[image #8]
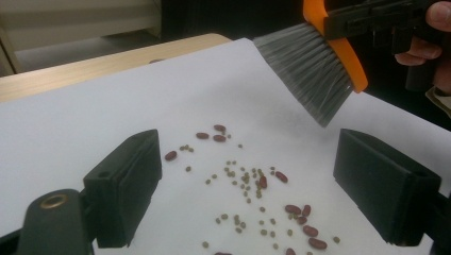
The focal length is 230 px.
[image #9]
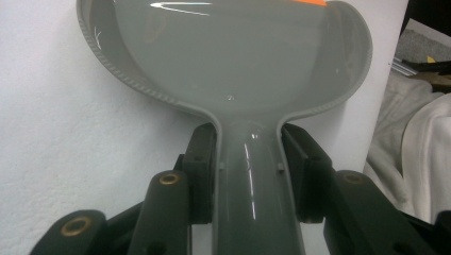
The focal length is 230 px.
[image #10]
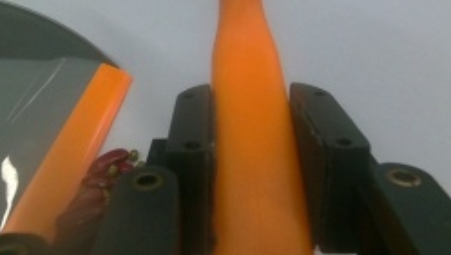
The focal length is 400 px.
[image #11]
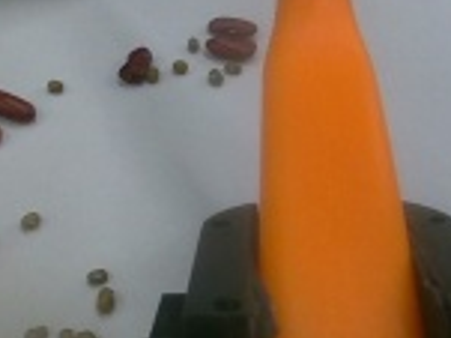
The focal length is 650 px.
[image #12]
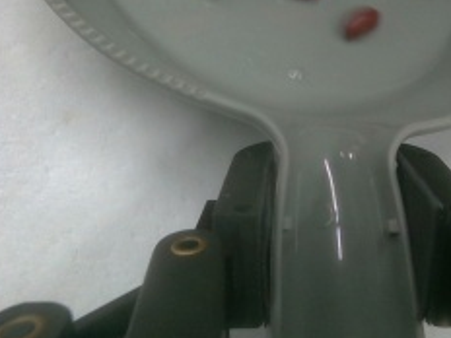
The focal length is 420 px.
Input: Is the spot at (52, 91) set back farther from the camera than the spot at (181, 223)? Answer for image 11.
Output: Yep
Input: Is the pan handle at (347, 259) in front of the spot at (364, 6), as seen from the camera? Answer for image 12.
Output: Yep
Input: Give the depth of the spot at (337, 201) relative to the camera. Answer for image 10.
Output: 0.078 metres
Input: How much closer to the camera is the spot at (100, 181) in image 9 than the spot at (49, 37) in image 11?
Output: 0.106 metres
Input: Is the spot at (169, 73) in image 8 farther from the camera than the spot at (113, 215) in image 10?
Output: Yep
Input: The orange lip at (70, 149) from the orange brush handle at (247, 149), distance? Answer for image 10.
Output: 0.102 metres
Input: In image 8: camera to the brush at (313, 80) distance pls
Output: 0.257 metres
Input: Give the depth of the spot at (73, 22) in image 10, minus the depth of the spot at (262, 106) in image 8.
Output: -0.150 metres
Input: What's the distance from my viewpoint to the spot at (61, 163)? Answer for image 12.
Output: 0.121 metres
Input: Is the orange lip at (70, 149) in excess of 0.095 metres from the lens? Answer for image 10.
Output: Yep
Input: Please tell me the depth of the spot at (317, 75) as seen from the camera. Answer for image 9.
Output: 0.149 metres
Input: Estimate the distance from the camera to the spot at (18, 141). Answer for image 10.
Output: 0.164 metres
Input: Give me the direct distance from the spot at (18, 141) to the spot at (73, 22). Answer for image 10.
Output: 0.087 metres
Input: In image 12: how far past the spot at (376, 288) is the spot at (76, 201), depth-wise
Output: 0.045 metres
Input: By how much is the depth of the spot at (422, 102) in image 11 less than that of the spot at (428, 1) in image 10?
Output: 0.048 metres
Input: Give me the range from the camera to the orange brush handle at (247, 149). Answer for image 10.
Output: 0.089 metres
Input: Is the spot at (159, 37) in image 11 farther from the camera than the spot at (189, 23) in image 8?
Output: Nope
